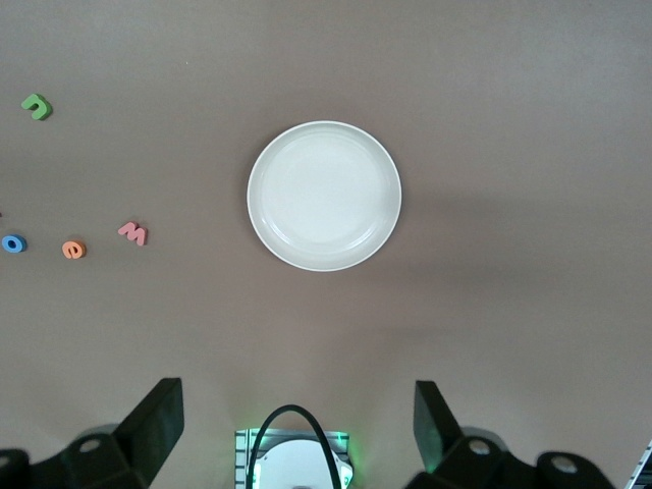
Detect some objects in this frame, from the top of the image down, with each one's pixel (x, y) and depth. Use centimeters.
white plate: [323, 196], 52.5 cm
orange letter: [73, 250], 53.2 cm

